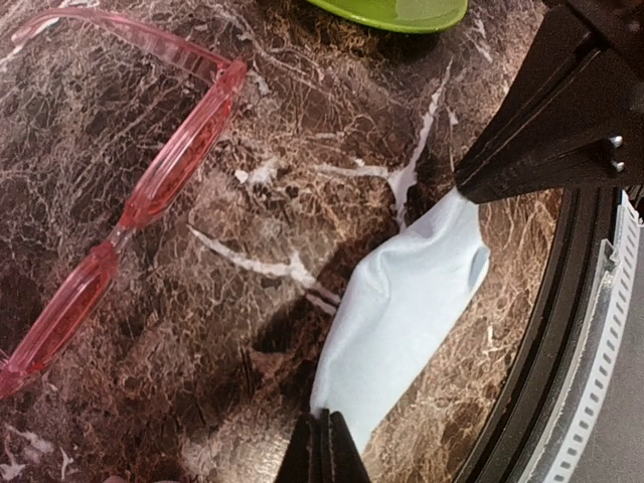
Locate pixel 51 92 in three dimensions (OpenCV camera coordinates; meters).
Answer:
(-0.129, -0.074, 0.125)

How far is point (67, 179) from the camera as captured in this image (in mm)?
124

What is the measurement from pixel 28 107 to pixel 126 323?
119 mm

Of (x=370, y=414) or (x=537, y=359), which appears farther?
(x=537, y=359)

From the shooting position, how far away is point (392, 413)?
0.145 m

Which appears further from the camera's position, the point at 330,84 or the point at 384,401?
the point at 330,84

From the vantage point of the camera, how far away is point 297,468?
0.208 ft

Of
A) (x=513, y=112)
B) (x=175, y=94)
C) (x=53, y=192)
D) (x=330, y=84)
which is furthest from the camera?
(x=330, y=84)

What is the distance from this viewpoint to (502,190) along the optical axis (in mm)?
118

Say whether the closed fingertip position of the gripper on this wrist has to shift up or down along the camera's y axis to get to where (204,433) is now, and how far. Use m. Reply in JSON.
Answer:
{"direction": "down", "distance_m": 0.025}

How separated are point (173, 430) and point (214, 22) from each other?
0.195 meters

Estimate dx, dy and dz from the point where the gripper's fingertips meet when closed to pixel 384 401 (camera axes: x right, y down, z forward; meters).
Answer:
(0.027, 0.011, 0.037)

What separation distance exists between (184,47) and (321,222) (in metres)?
0.111

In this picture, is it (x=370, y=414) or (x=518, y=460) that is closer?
(x=370, y=414)

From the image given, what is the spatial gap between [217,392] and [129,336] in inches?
1.68

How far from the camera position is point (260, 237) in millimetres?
142

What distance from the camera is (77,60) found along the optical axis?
0.426 feet

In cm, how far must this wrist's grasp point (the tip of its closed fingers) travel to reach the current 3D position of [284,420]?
4.8

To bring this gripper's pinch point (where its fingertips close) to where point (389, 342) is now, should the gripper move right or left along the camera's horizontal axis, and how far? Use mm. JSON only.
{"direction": "right", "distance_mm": 28}

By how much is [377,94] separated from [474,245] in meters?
0.091

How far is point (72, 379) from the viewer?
0.370 feet

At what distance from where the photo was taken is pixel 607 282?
197mm

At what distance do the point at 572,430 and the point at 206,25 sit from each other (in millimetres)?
344

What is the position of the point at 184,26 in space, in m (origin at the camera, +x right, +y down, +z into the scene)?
(-0.067, -0.112, 0.147)

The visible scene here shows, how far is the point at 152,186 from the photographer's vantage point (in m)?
0.096

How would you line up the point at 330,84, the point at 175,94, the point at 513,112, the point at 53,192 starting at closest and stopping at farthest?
the point at 513,112 < the point at 53,192 < the point at 175,94 < the point at 330,84

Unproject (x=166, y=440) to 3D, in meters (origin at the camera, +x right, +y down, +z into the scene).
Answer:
(-0.061, 0.082, 0.119)
